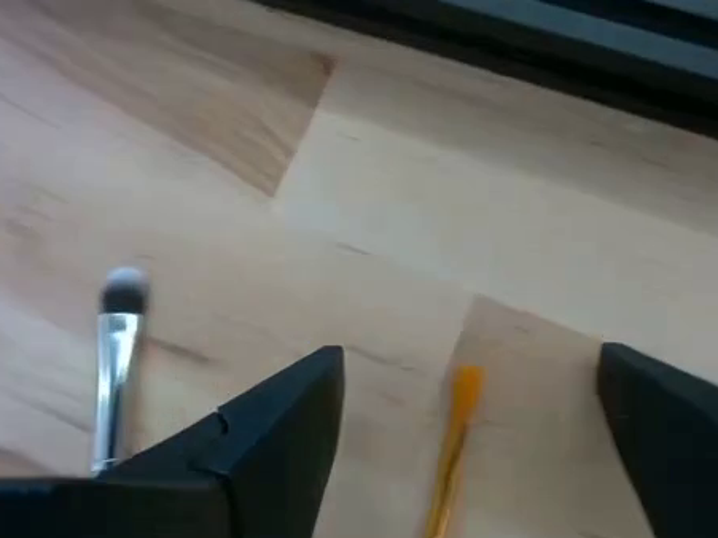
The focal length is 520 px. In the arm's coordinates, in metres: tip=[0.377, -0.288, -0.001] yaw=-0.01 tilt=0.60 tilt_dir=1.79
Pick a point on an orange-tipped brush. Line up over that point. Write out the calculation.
Orange-tipped brush: pixel (448, 462)
Spot straight below the gripper: (485, 370)
Gap right in the picture ≈ -0.008 m
Gap up in the picture ≈ -0.019 m
Picture right, in the arm's axes = (cos(yaw), sin(yaw)) = (cos(-0.01), sin(-0.01)) = (1.000, -0.010)
Picture up, in the arm's axes = (-sin(yaw), cos(yaw)) = (0.010, 1.000)
Move = gap right × picture right + gap up × picture up = -0.008 × (1.000, -0.010) + (-0.019) × (0.010, 1.000) = (-0.008, -0.019) m
Goal = tip + move = (0.377, -0.288) + (-0.008, -0.019) = (0.369, -0.307) m
Distance to move = √((-0.008)² + (-0.019)²) = 0.021 m
Lined up before moving (within 0.02 m)? 0.021 ≥ 0.02, so no
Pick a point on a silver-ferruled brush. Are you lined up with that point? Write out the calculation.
Silver-ferruled brush: pixel (117, 358)
Spot straight below the gripper: (485, 370)
Gap right in the picture ≈ -0.086 m
Gap up in the picture ≈ 0.003 m
Picture right, in the arm's axes = (cos(yaw), sin(yaw)) = (cos(-0.01), sin(-0.01)) = (1.000, -0.010)
Picture up, in the arm's axes = (-sin(yaw), cos(yaw)) = (0.010, 1.000)
Move = gap right × picture right + gap up × picture up = -0.086 × (1.000, -0.010) + 0.003 × (0.010, 1.000) = (-0.086, 0.004) m
Goal = tip + move = (0.377, -0.288) + (-0.086, 0.004) = (0.291, -0.284) m
Distance to move = √((-0.086)² + 0.004²) = 0.086 m
Lined up (within 0.02 m)? 0.086 ≥ 0.02, so no
